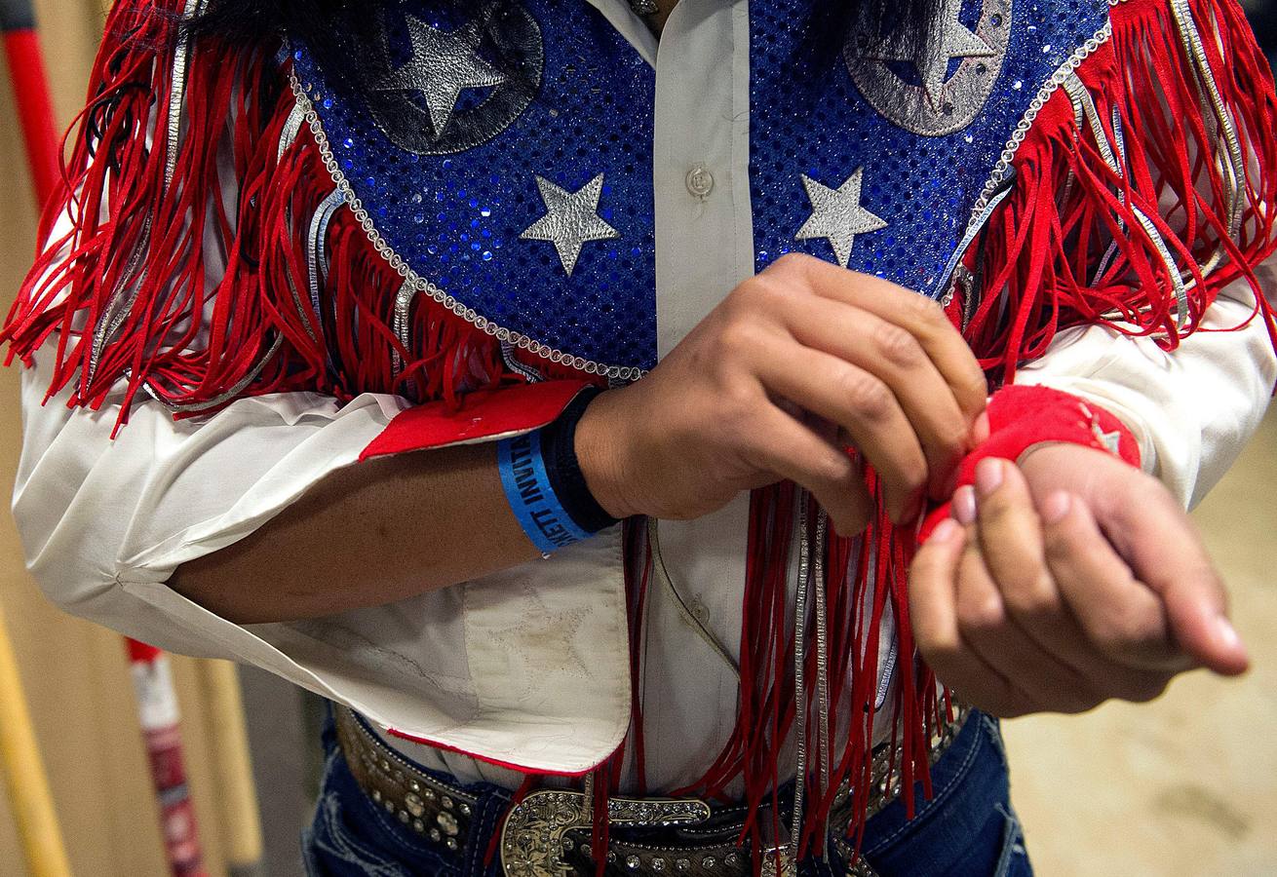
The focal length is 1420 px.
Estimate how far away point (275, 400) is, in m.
0.727
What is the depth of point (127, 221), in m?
0.723
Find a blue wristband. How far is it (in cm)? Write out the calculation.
Position in the image: (534, 494)
Opposite edges: (509, 439), (560, 548)
Size in pixels = sqrt((560 - 509)**2 + (548 - 439)**2) = 120 px
True size ~ 5.8 cm
Distance = focal length * true size / size in pixels = 1420 * 5.8 / 120 = 68.6 cm
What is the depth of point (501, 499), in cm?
69.0
